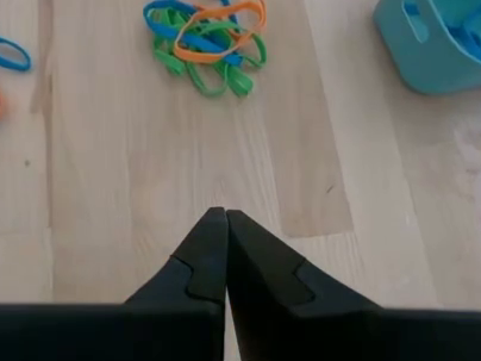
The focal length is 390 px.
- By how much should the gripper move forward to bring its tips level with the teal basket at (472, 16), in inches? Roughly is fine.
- 9 inches
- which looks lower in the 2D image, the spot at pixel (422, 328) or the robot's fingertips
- the spot at pixel (422, 328)
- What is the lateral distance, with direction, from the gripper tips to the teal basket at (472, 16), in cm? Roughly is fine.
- right by 21 centimetres
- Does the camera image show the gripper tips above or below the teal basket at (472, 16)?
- below
